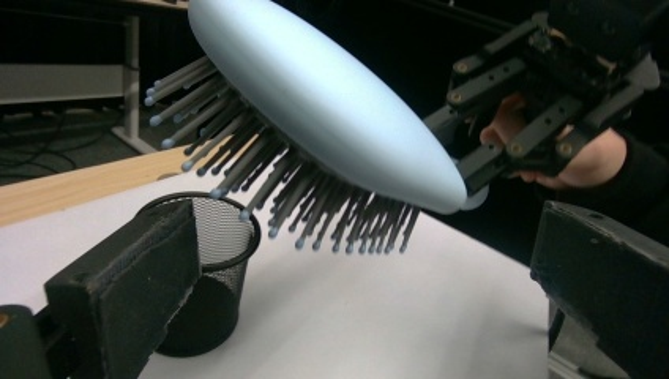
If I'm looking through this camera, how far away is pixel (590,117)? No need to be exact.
Looks like 7 in.

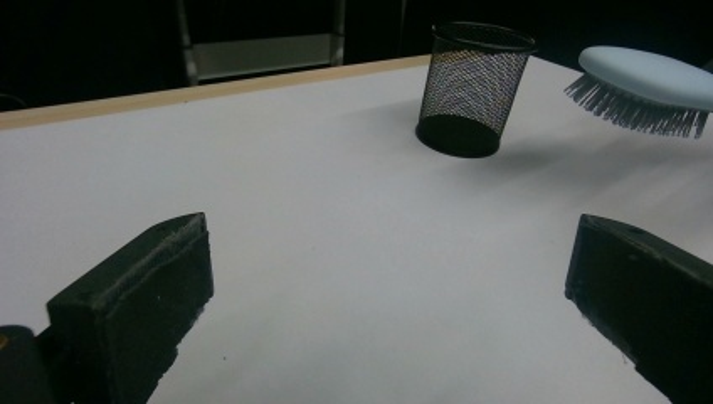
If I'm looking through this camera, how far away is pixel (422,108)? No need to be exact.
Looks like 14 in.

